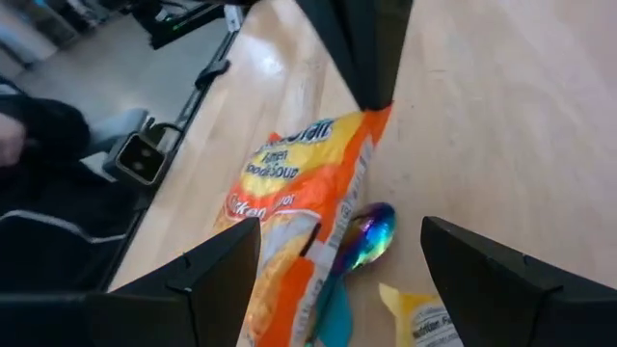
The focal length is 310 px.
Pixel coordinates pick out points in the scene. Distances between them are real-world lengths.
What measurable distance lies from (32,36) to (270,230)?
6154 mm

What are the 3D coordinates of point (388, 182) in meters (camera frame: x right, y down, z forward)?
(0.051, 0.005, 0.202)

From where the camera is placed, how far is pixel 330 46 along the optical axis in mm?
123

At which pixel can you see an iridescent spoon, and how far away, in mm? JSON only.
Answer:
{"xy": [363, 240], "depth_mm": 161}

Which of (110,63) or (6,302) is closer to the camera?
(6,302)

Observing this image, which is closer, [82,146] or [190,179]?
[190,179]

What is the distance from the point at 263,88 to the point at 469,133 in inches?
9.26

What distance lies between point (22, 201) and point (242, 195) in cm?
59.9

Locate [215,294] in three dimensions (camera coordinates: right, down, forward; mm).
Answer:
(-21, 27, 70)

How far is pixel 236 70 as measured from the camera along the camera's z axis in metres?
0.424

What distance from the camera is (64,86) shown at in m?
4.124

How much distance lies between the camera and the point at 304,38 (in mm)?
390

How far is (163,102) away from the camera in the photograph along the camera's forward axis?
2.527 m

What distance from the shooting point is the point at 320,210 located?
12.1 cm

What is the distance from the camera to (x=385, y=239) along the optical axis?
164 millimetres

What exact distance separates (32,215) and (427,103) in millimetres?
670

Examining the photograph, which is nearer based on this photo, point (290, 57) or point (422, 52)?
point (422, 52)

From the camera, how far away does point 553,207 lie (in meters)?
0.149
